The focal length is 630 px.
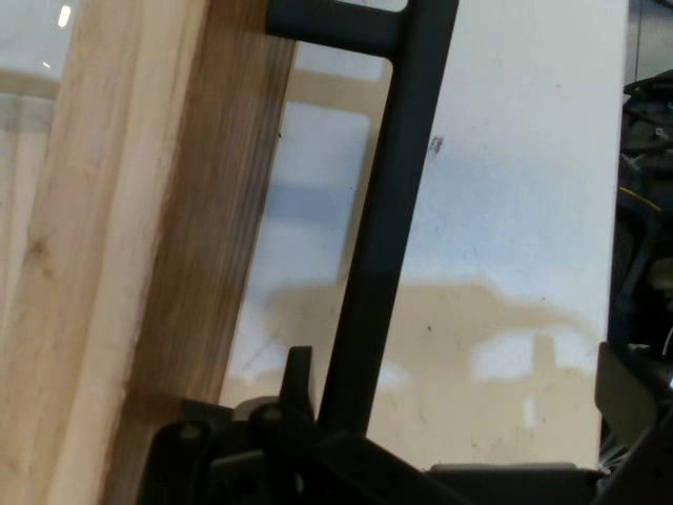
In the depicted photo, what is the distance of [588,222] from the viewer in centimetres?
25.1

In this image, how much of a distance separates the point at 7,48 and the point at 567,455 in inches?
11.06

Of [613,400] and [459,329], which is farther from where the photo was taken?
[459,329]

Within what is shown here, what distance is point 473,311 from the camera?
9.93 inches

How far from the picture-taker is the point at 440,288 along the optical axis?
254mm

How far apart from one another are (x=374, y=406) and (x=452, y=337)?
0.041 meters

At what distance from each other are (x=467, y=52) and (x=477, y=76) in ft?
0.035

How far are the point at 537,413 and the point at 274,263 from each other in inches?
4.68

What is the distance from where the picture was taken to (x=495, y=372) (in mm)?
250

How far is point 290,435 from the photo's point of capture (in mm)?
118

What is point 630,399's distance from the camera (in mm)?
150

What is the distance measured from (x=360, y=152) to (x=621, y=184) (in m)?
0.491

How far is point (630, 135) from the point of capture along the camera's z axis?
0.662m

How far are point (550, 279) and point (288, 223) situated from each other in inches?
4.18

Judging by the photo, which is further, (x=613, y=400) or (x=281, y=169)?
(x=281, y=169)

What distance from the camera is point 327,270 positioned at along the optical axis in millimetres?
257

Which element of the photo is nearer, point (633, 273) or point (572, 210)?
point (572, 210)

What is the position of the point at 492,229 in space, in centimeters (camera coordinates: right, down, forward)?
(6.2, -0.9, 25.4)

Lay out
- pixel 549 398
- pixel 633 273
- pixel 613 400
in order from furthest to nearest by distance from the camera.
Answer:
pixel 633 273 → pixel 549 398 → pixel 613 400

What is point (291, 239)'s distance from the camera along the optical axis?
0.259 m

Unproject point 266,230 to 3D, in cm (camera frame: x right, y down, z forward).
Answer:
(-2.9, -0.9, 26.0)

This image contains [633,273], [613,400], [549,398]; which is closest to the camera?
[613,400]

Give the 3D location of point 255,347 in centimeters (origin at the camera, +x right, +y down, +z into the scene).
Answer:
(-3.3, 3.9, 25.7)
